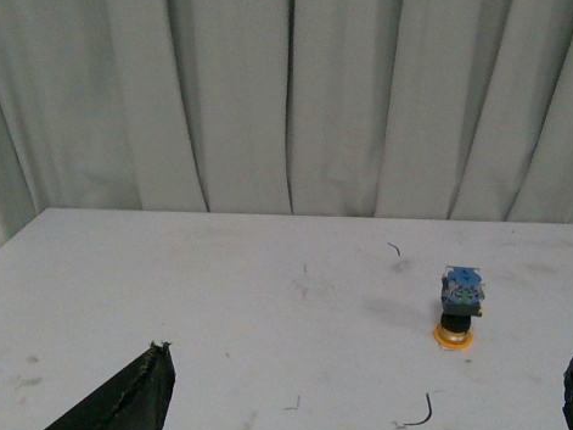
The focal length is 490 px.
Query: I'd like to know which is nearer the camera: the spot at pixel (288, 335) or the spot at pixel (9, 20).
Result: the spot at pixel (288, 335)
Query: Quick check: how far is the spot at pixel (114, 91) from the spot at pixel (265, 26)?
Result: 0.214 m
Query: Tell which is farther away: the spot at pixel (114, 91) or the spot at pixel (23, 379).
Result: the spot at pixel (114, 91)
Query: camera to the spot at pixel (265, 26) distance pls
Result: 0.572 m
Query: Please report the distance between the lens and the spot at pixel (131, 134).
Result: 0.656 m
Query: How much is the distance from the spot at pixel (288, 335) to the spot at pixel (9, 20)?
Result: 0.486 m
